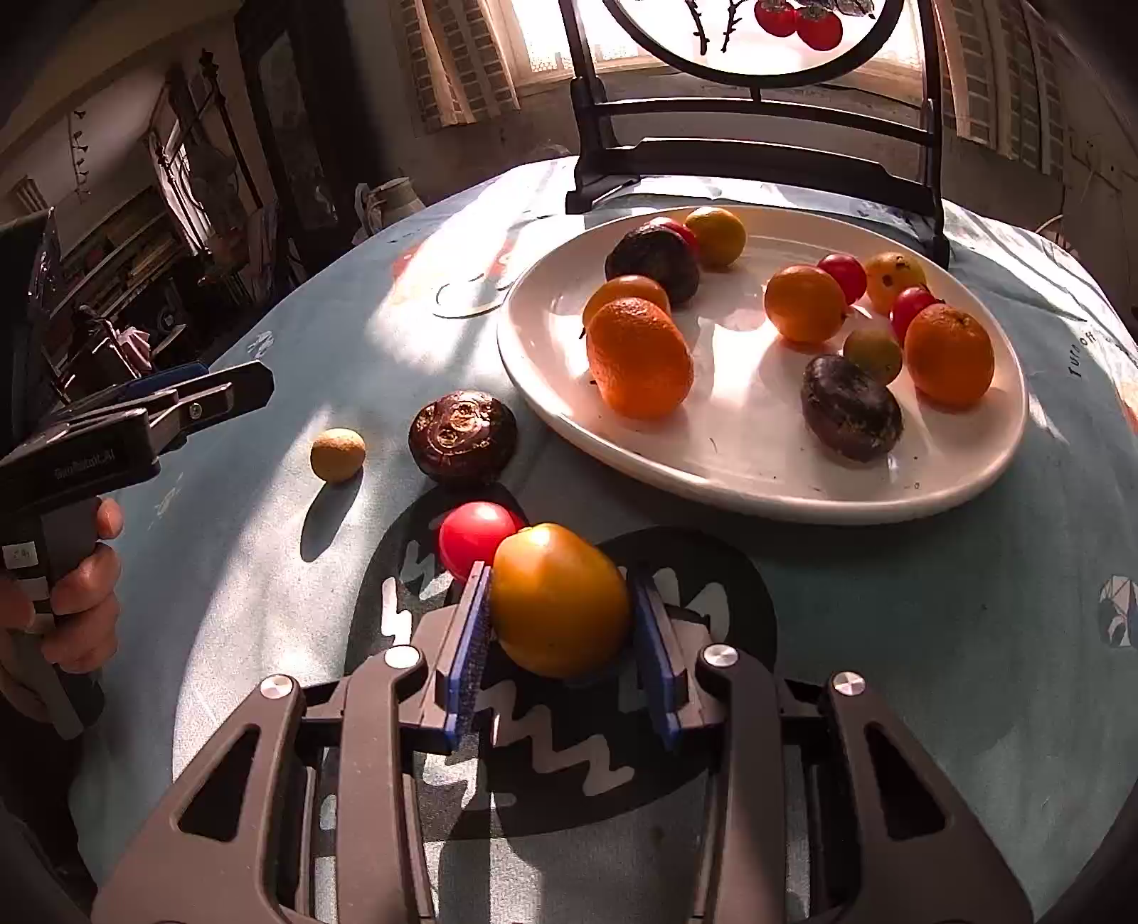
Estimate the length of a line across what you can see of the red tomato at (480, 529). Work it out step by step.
Physical size ≈ 2.7 cm
Endpoints: (440, 556), (511, 510)
Size in pixels = √((511 − 440)² + (556 − 510)²) = 85 px
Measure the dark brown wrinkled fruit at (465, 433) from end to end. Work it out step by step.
Physical size ≈ 4.2 cm
Endpoints: (432, 480), (493, 396)
Size in pixels = √((493 − 432)² + (480 − 396)²) = 104 px
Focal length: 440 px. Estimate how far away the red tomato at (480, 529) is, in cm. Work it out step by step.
Distance from the camera = focal length × physical size / size in pixels = 440 × 2.7 / 85 = 14.0 cm
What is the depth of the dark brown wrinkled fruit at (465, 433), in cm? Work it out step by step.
Distance from the camera = focal length × physical size / size in pixels = 440 × 4.2 / 104 = 17.8 cm
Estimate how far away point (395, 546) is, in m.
0.163
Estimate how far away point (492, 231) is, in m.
0.365
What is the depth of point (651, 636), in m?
0.086
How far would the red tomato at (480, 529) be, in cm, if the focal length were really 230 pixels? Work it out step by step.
Distance from the camera = focal length × physical size / size in pixels = 230 × 2.7 / 85 = 7.3 cm
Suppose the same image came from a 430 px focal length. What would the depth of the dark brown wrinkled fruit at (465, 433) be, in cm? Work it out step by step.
Distance from the camera = focal length × physical size / size in pixels = 430 × 4.2 / 104 = 17.4 cm
